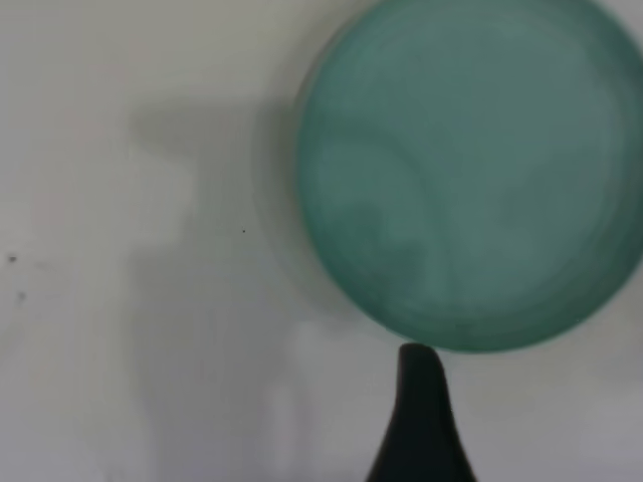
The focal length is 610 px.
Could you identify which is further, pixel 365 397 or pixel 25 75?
pixel 365 397

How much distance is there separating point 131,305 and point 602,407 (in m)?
0.285

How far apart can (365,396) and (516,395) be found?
0.302ft

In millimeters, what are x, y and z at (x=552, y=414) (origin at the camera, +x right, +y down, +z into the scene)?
(135, 101, 376)

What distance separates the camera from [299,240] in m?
0.343

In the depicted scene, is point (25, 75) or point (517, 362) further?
point (517, 362)

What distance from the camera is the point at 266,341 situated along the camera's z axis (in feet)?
1.143

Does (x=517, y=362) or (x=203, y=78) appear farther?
(x=517, y=362)

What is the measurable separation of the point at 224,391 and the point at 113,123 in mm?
158

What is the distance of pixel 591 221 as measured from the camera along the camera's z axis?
0.358 meters

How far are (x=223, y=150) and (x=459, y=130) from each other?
0.130 metres

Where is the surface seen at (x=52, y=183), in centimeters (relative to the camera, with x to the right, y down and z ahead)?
(-14.4, -3.4, 32.4)

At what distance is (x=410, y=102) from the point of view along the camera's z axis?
0.338 m

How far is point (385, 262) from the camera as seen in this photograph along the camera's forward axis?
346 millimetres

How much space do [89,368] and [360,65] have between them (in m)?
0.220

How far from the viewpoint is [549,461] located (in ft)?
1.248

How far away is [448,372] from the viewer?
0.364m

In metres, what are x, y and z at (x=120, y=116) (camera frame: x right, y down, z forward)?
(-0.109, -0.069, 0.323)

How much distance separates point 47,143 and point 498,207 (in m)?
0.245

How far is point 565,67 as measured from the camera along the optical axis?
34.6 cm

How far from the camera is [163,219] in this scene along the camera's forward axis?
33.2 cm
